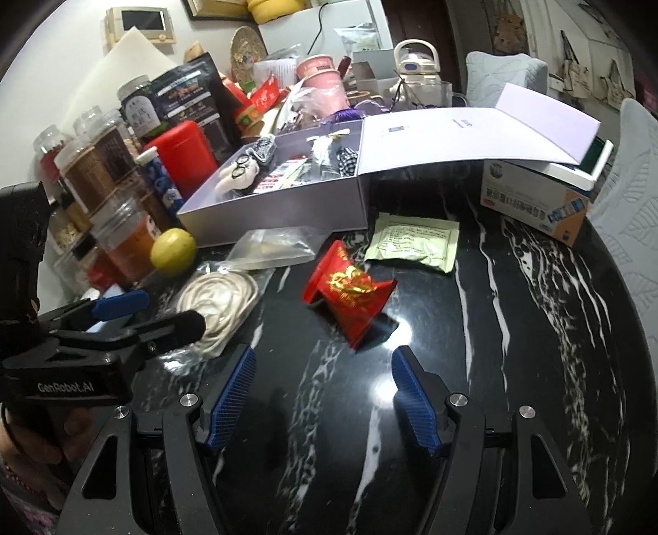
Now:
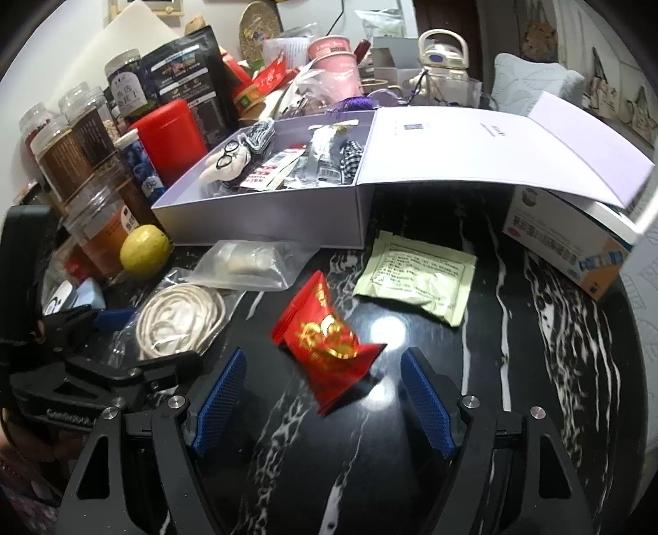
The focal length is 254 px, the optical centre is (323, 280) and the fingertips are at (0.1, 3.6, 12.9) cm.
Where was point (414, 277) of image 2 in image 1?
[411, 241]
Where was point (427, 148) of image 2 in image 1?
[410, 143]
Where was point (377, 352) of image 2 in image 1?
[391, 288]
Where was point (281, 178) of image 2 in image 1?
[290, 183]
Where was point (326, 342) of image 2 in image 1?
[352, 283]
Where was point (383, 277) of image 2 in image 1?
[386, 244]
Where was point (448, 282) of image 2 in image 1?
[438, 242]
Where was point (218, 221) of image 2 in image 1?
[240, 219]
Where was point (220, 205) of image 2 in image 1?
[241, 204]
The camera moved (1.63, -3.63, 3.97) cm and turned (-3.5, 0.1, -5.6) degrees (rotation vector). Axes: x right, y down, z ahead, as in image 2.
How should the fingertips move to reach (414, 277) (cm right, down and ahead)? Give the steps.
In image 1: (411, 241)
Lens distortion: small
Without the rotation = (411, 241) rotated by (3.5, -0.1, 5.6) degrees = (416, 234)
Disparity in y = 234 − 277 = -43 px
Pixels from centre = 234 − 280 = -46 px
Depth = (focal length × move down − pixels from centre × move ahead) / disparity = (254 × (-3.63) − (-46) × 3.97) / (-43) = (-922.02 − (-182.62)) / (-43) = -739.4 / (-43) = 17.2 cm
Right of the camera ≈ 6.5 cm
Down from the camera ≈ -0.2 cm
From the fingertips = (right, down, depth) − fingertips = (6.5, -0.2, 17.2) − (0.1, 3.6, 12.9) = (6.4, -3.8, 4.3) cm
Between the fingers? no
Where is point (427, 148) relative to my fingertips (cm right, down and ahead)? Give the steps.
In image 1: (410, 143)
Lens distortion: too large to triangulate
Estimated depth ≈ 16.7 cm
Right of the camera ≈ 8.1 cm
Down from the camera ≈ -10.3 cm
From the fingertips = (right, down, depth) − fingertips = (8.1, -10.3, 16.7) − (0.1, 3.6, 12.9) = (8.0, -13.9, 3.8) cm
Between the fingers? no
